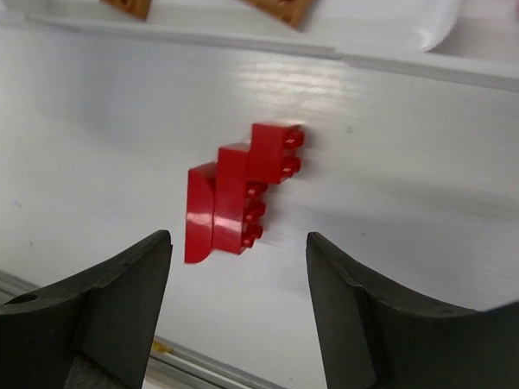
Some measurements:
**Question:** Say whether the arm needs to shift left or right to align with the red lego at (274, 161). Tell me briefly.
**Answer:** Right!

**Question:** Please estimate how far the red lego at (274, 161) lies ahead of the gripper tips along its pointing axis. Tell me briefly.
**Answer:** Still 51 millimeters.

